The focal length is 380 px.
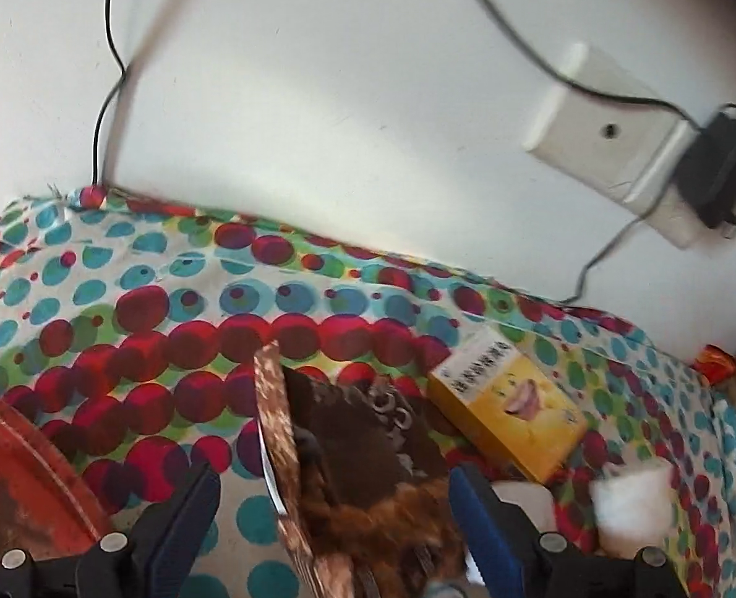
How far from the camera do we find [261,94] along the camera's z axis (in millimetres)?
201

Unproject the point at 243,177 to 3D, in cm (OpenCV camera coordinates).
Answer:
(-8.5, -8.8, 24.8)

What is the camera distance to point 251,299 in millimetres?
230

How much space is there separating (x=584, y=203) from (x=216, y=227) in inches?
10.40

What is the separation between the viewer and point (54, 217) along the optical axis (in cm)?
22.3

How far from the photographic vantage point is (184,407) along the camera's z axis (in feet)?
0.578

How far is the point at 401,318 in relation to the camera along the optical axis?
242 millimetres

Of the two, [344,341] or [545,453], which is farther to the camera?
[344,341]

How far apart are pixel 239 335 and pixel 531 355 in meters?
0.207

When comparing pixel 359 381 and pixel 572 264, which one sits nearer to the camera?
pixel 359 381

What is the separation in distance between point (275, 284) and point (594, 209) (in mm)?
232

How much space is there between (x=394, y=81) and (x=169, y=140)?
0.153 metres

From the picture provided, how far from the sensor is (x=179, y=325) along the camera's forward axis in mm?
204

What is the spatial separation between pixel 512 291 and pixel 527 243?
5.2 cm

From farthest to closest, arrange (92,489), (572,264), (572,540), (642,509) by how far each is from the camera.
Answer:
(572,264)
(572,540)
(642,509)
(92,489)

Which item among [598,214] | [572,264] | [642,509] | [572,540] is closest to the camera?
[642,509]

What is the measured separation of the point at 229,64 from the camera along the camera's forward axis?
0.184 metres

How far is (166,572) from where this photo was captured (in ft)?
0.181

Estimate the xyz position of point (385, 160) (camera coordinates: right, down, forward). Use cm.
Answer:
(1.3, -9.0, 23.4)

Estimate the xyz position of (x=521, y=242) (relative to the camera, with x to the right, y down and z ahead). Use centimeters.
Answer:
(11.7, -4.6, 27.2)

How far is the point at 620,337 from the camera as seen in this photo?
31.5cm

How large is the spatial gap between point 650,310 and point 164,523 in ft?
1.340

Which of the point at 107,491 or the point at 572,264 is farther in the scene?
the point at 572,264
